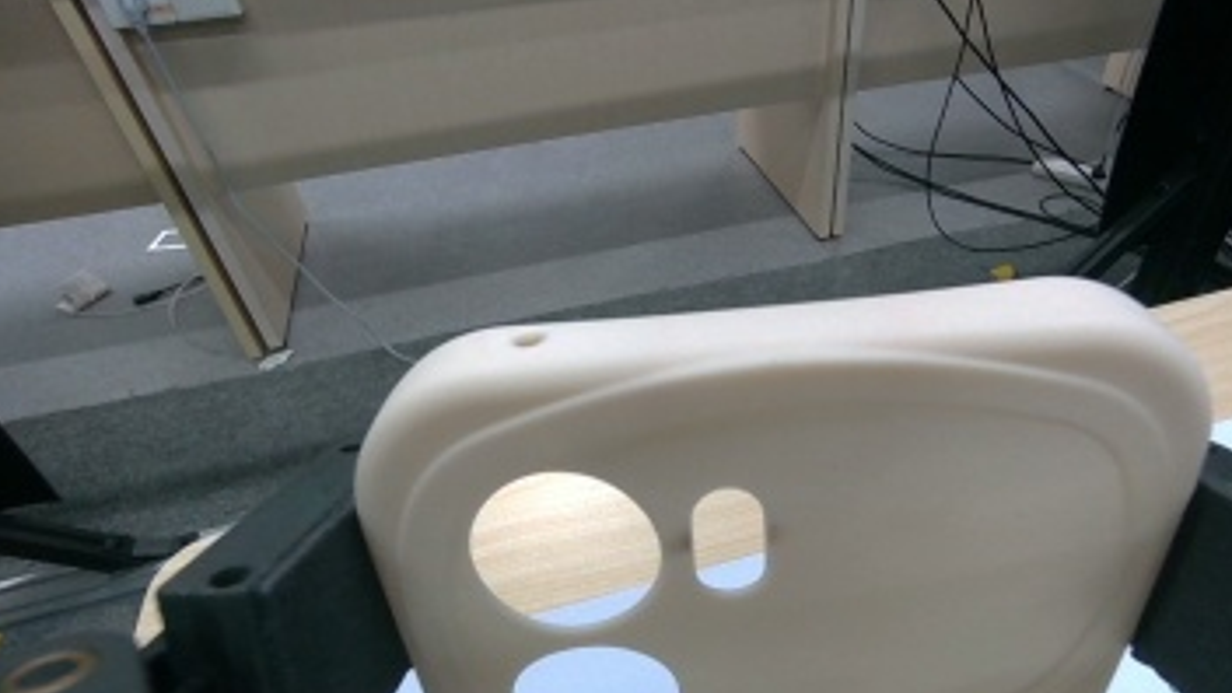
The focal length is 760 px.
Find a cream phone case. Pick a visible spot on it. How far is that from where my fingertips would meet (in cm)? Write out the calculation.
Where the fingertips would meet: at (769, 453), depth ≈ 11.4 cm
Cream phone case: at (841, 491), depth ≈ 7.4 cm
Forward = object depth − fingertip depth = 7.4 − 11.4 = -4.0 cm
Right of the fingertips ≈ 0.4 cm
Down from the fingertips ≈ 0.1 cm
Distance = √(forward² + right² + down²) = √((-4.0)² + 0.4² + 0.1²) = 4.0 cm
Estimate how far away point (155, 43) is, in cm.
120.0
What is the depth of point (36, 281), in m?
1.845
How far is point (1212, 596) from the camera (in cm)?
7.8
